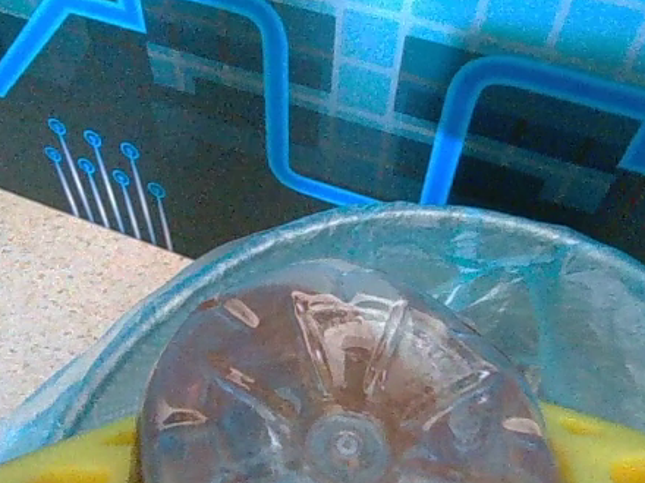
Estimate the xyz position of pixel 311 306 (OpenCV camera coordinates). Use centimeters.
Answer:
(-0.2, 0.9, 8.2)

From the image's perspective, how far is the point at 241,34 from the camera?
349mm

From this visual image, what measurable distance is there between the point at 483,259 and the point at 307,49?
17.3 cm

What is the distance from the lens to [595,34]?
0.877 ft

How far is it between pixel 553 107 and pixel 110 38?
293 mm

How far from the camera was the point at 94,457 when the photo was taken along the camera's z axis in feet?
0.243

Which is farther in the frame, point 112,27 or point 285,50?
point 112,27

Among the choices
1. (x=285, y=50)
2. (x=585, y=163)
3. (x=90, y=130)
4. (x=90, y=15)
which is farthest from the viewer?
(x=90, y=130)

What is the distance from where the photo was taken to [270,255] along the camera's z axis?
0.227 meters

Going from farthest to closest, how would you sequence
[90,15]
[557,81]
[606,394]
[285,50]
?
1. [90,15]
2. [285,50]
3. [557,81]
4. [606,394]

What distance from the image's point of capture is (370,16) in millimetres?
306

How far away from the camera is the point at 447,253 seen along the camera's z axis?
24.5cm

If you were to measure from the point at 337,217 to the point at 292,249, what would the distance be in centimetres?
2.3

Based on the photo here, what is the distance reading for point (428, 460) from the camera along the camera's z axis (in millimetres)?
67

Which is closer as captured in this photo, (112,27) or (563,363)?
(563,363)

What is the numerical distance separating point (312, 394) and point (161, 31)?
0.353 meters

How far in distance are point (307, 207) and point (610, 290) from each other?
0.261 m

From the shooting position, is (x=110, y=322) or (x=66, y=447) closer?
(x=66, y=447)

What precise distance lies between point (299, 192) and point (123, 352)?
255mm

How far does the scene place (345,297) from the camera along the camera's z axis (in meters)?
0.084

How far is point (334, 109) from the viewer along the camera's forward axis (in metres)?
0.363

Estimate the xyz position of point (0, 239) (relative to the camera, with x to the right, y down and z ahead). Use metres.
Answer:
(-0.317, -0.002, 0.571)

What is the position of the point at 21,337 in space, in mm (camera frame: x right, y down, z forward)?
(-263, 84, 507)
